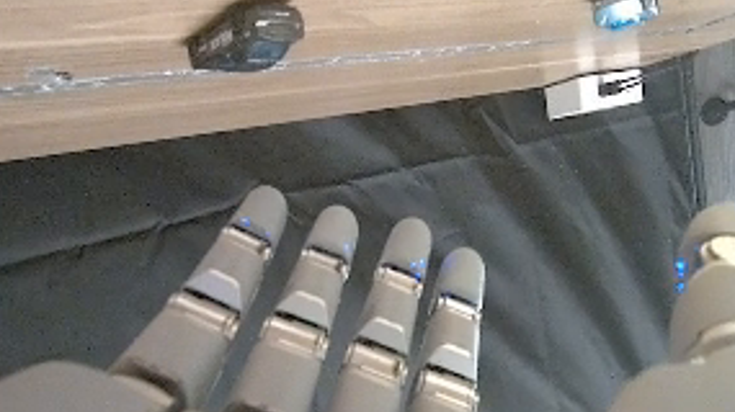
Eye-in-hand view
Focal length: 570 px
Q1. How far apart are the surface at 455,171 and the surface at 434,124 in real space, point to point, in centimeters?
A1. 6.7 centimetres

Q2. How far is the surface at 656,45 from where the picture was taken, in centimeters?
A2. 72.4 centimetres

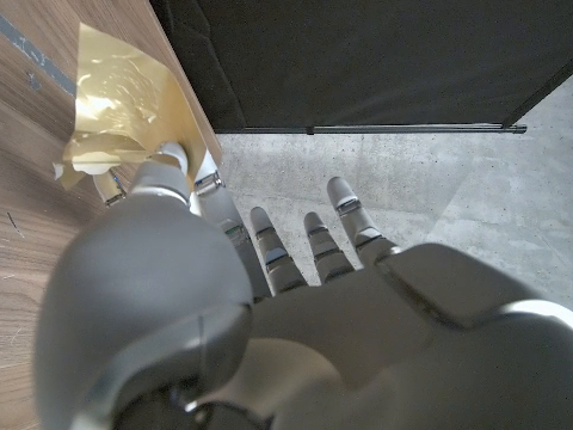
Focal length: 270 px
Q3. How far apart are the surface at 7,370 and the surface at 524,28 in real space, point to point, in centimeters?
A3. 99.2 centimetres

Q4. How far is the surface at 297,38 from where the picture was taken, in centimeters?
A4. 60.2 centimetres

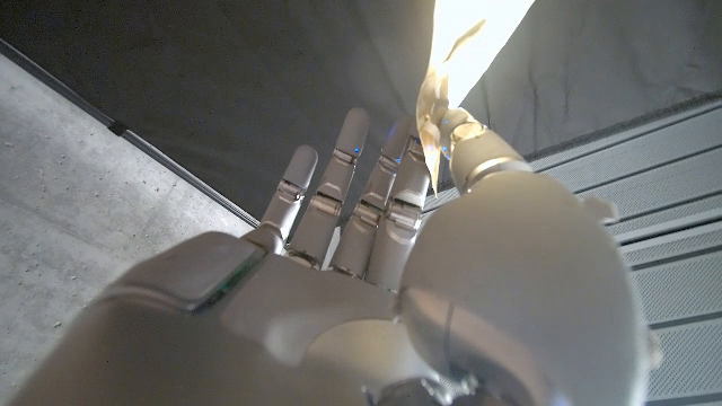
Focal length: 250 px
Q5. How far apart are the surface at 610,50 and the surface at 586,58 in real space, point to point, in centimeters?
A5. 4.2 centimetres

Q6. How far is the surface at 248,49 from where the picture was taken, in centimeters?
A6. 47.5 centimetres

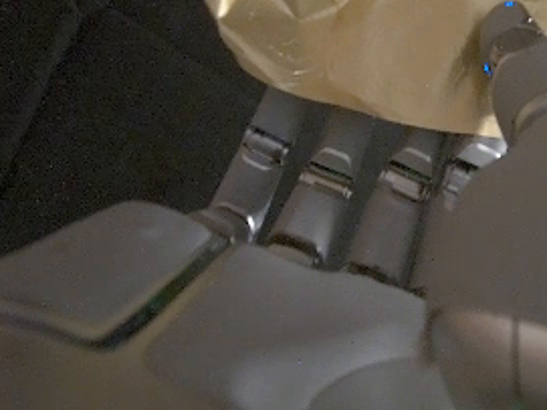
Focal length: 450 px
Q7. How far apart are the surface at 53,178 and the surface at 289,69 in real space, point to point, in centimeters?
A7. 59.1 centimetres

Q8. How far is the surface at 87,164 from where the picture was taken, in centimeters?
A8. 64.4 centimetres

